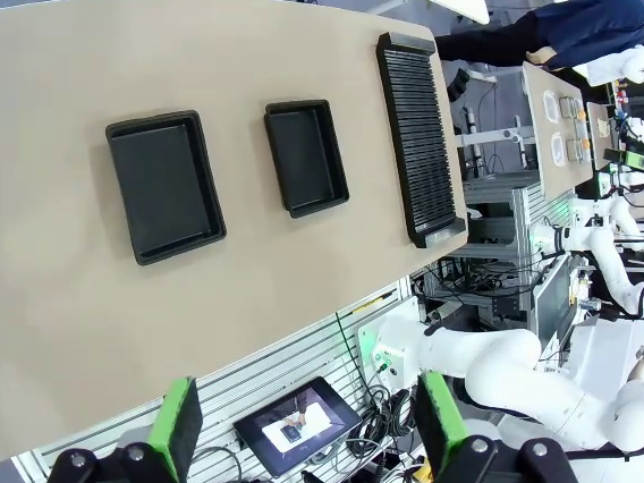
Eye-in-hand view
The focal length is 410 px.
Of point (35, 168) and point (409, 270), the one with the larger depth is point (409, 270).
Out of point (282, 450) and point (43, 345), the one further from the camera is point (282, 450).
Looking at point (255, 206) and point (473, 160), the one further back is point (473, 160).
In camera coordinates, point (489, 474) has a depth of 3.4 inches.
